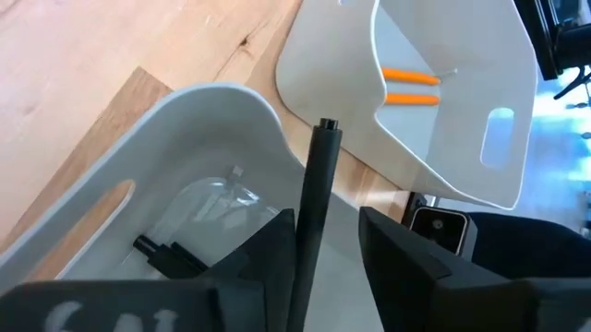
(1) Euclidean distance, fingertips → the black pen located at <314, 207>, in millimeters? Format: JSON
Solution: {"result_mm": 12}
